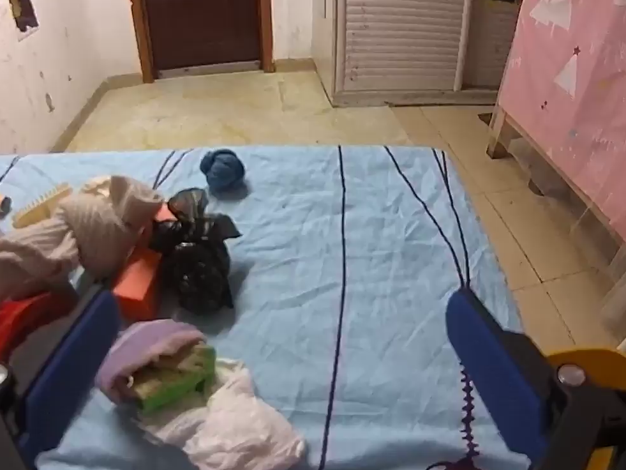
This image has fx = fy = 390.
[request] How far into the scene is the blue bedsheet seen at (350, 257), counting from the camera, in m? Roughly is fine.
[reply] 0.27
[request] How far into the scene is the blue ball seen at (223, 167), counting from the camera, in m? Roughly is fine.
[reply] 0.32
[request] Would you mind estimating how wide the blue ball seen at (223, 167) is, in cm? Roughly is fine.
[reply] 3
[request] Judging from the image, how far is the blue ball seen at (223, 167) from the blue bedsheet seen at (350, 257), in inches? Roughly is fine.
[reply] 5
